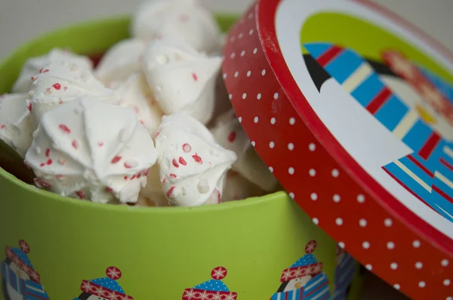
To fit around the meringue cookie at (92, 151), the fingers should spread 1.6 in.
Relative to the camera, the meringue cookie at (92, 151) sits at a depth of 10.3 in.
